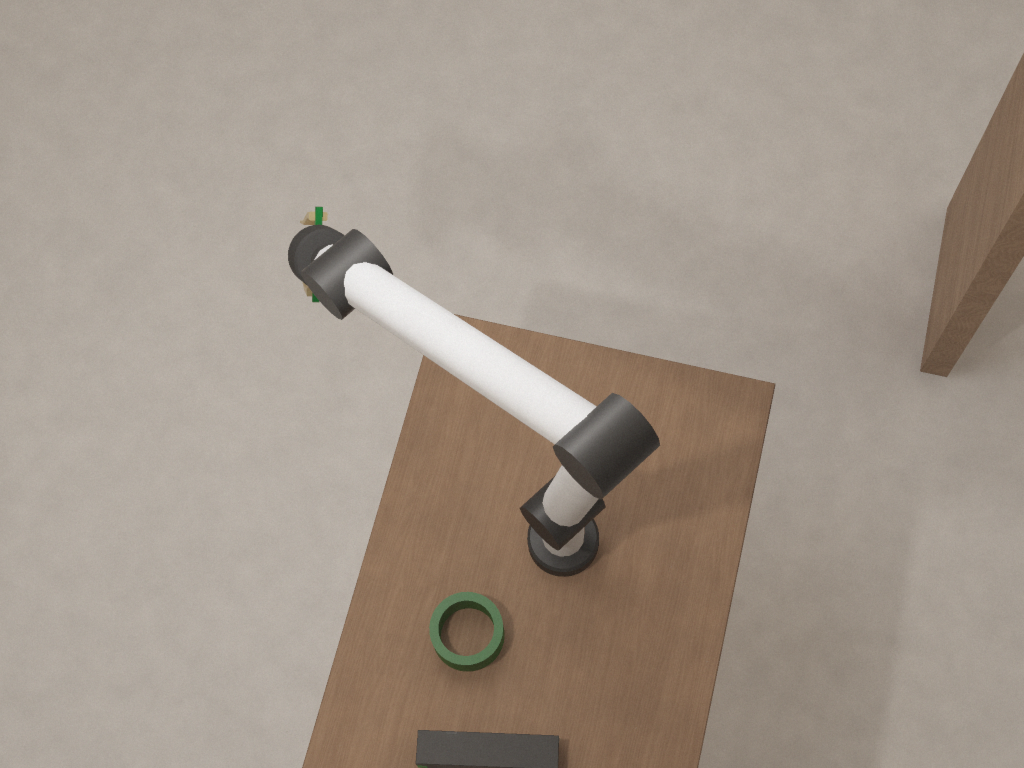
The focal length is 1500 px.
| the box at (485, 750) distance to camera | 2.0 meters |
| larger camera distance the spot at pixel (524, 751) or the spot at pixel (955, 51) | The spot at pixel (955, 51) |
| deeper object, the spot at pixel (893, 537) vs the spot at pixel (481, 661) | The spot at pixel (893, 537) |
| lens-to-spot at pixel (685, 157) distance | 3.2 meters |
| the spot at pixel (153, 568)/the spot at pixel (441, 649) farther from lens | The spot at pixel (153, 568) |
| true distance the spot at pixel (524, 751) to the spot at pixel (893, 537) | 1.1 meters |
